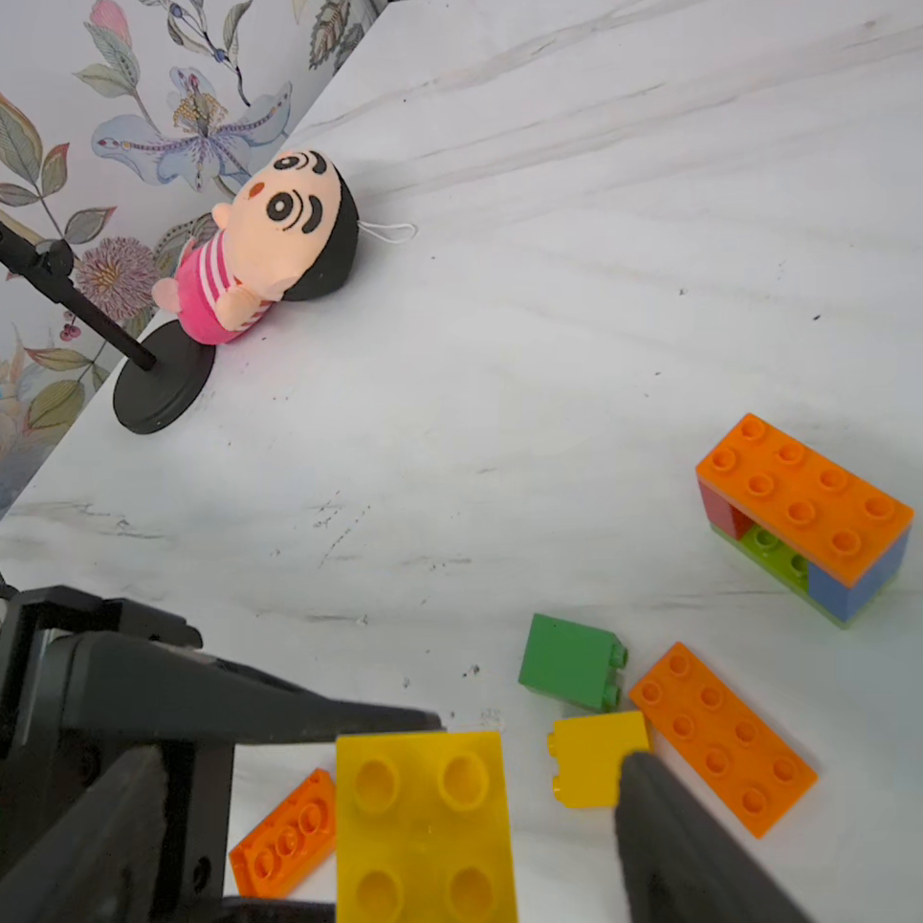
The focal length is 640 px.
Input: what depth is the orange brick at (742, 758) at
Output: Estimated at 0.246 m.
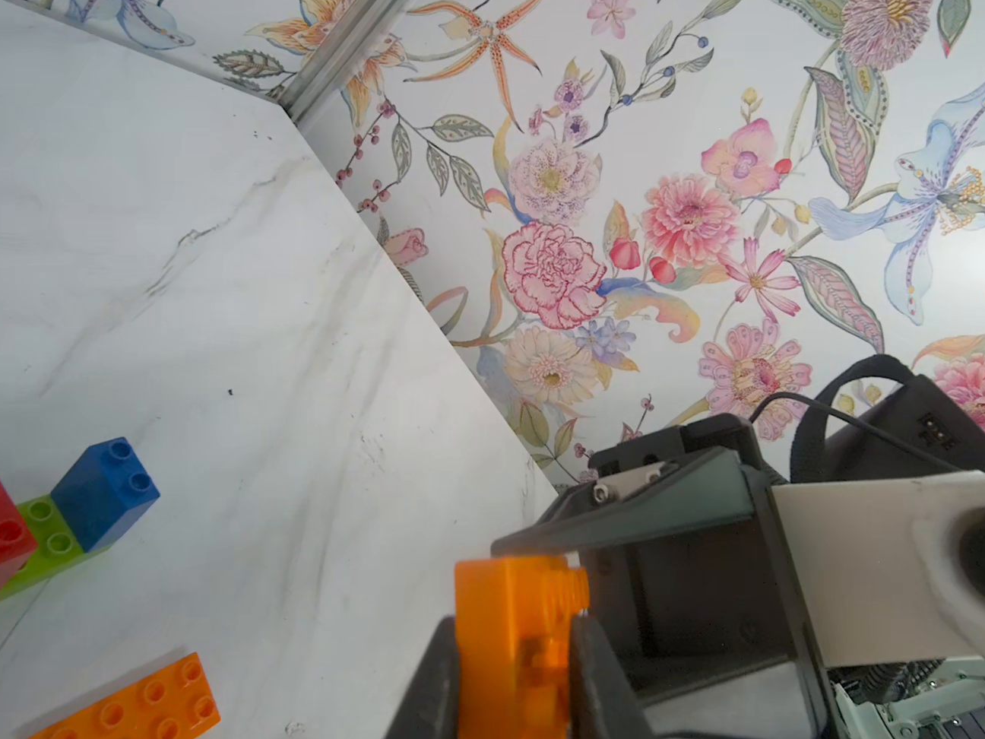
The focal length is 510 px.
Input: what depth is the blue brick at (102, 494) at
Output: Estimated at 0.221 m.
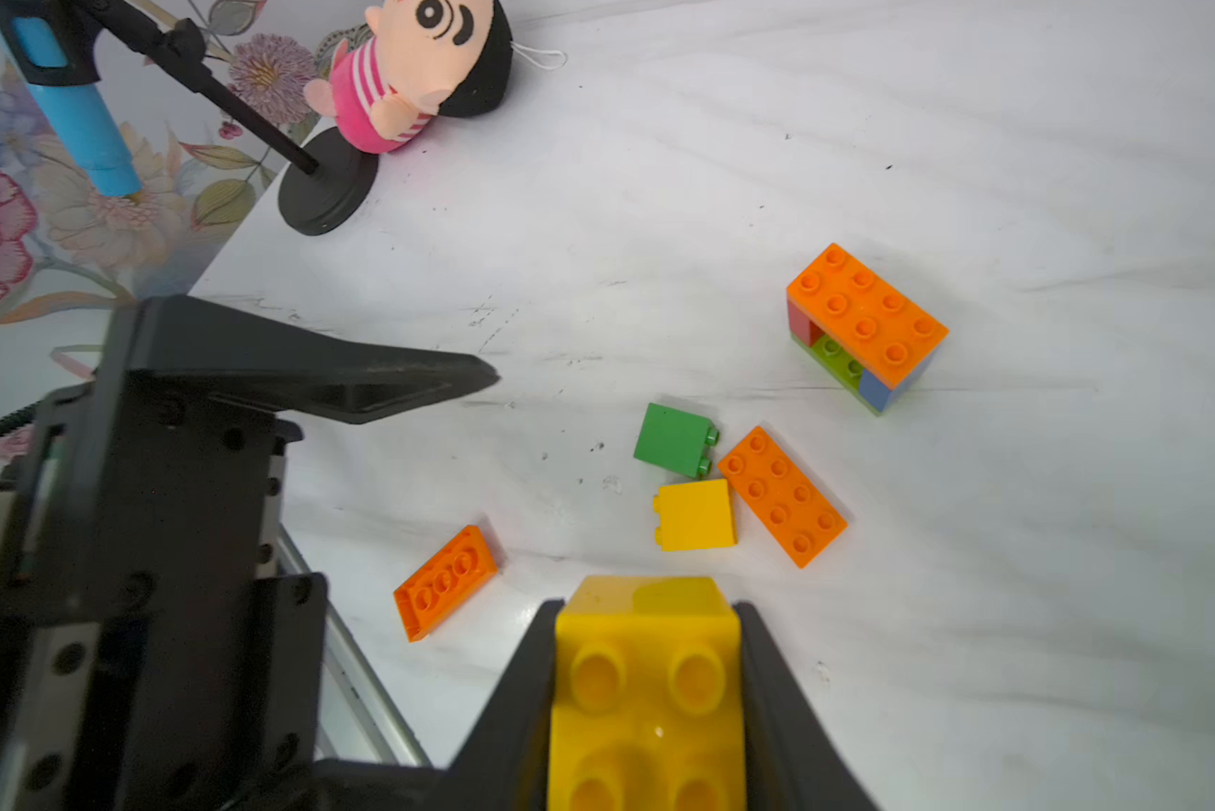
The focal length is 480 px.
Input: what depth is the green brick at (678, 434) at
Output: Estimated at 0.265 m.
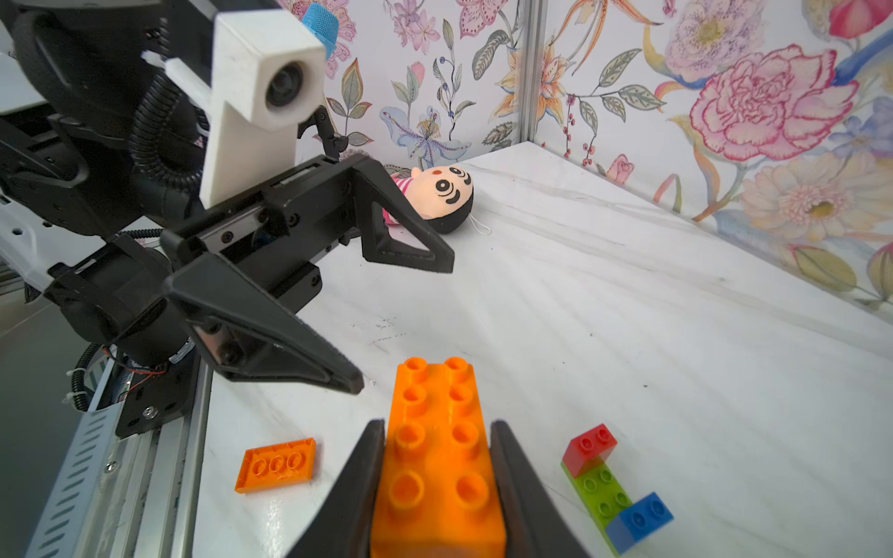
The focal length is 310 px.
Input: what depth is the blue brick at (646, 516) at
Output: Estimated at 0.203 m.
